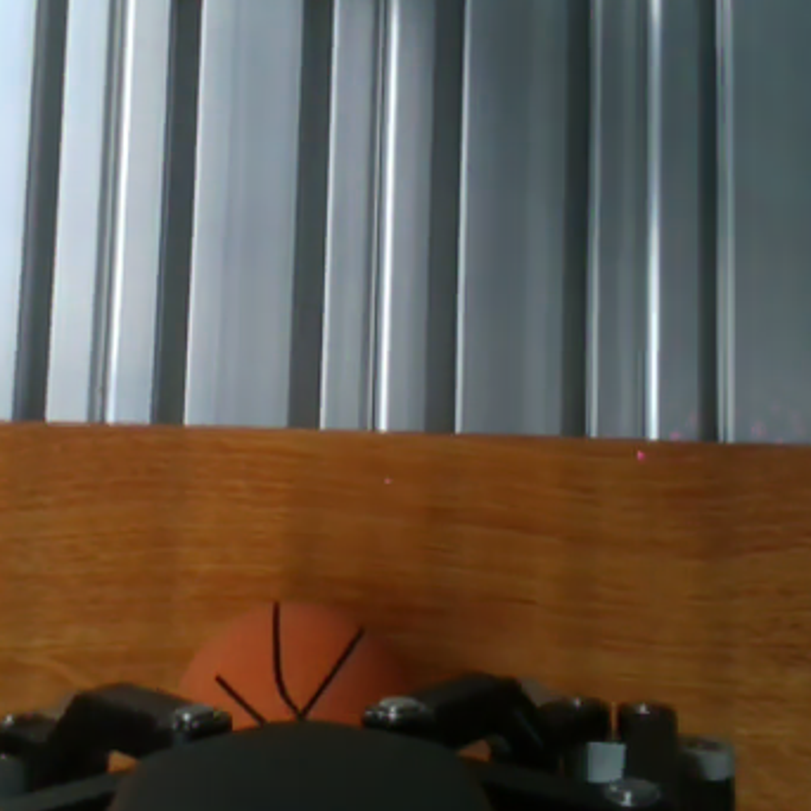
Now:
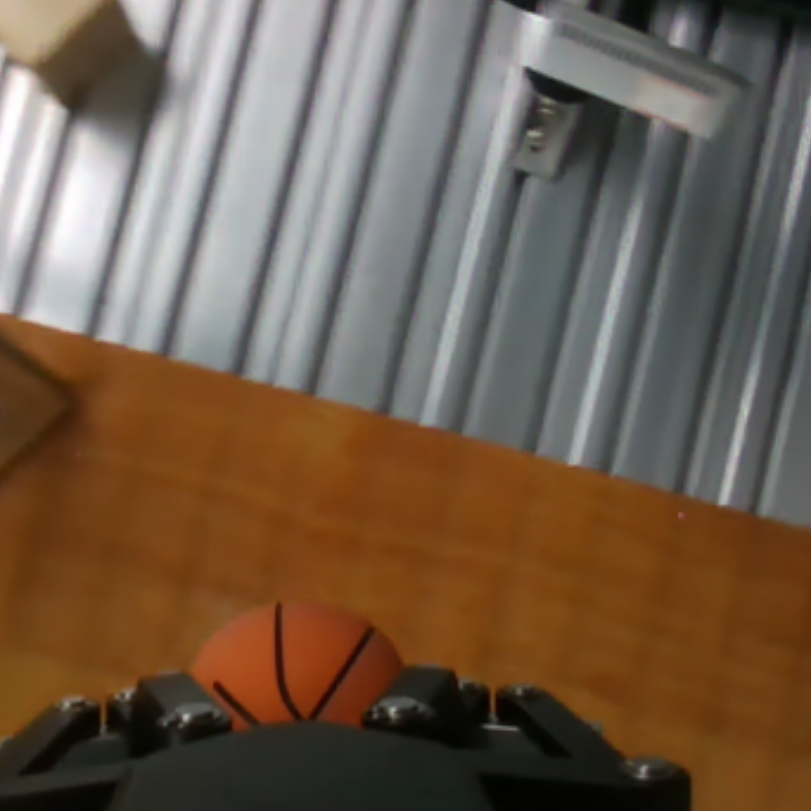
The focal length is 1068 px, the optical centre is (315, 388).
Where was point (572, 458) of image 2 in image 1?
[373, 428]
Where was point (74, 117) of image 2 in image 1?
out of view
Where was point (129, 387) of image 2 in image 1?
out of view
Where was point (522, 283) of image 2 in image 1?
[228, 150]
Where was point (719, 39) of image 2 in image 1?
out of view
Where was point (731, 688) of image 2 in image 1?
[731, 773]
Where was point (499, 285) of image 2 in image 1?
[189, 163]
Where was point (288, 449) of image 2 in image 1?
out of view
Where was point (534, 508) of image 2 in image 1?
[325, 533]
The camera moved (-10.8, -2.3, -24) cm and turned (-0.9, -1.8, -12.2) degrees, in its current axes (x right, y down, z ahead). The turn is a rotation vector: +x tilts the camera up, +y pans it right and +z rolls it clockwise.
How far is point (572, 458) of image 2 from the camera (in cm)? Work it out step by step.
In image 1: (373, 428)
Lens distortion: small
Corrected for the turn = (373, 428) rotated by (0.9, 1.8, 12.2) degrees = (398, 426)
Shift in x = 398 - 572 = -174 px
Pixels from centre = 398 - 315 = 83 px
Depth = (focal length * move right - pixels from centre * move ahead) / shift = (1068 * (-10.8) - 83 * (-24)) / (-174) = (-11534.4 - (-1992)) / (-174) = -9542.4 / (-174) = 54.8 cm
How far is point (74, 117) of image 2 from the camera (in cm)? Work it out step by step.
In image 1: out of view, so can't triangulate
Depth ≈ 55.7 cm
